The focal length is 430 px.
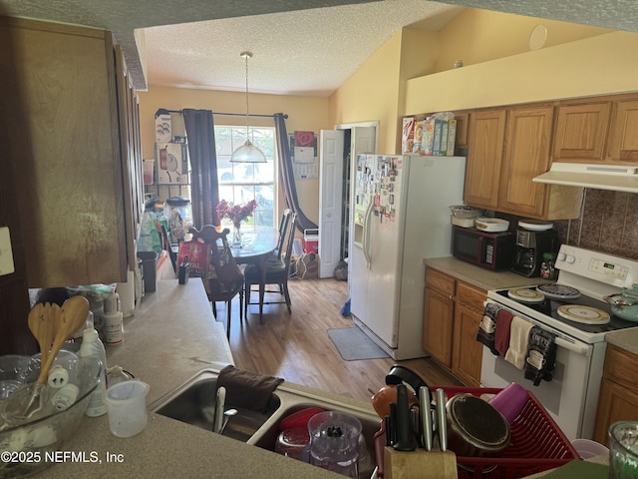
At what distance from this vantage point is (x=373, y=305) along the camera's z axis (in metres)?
3.85

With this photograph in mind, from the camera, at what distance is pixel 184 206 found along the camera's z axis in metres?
5.42

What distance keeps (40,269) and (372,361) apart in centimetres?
285

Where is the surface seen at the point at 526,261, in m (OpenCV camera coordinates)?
(1.44, 0.16, 2.96)

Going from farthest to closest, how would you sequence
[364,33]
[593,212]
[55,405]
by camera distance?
[364,33], [593,212], [55,405]

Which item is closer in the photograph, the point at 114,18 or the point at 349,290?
the point at 114,18

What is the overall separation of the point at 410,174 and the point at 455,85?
82cm

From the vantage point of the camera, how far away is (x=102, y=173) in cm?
119

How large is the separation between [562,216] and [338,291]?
305 centimetres

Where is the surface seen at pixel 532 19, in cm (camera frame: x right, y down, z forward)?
(153, -157, 306)

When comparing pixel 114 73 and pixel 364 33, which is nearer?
pixel 114 73

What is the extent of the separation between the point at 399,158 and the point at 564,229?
1.25 m

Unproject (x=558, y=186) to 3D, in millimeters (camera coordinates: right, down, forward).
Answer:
(1483, -330, 2650)

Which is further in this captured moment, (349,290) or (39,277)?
(349,290)

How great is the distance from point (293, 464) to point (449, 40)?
12.9 feet

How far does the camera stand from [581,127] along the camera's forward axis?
7.91ft

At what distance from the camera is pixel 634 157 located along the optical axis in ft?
7.00

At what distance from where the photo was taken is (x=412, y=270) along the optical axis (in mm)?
3469

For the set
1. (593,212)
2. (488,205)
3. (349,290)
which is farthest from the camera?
(349,290)

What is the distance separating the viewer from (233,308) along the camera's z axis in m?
4.72

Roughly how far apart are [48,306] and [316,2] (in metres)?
0.97

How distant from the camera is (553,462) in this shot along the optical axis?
2.74 feet

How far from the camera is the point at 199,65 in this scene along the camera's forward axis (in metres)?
4.58
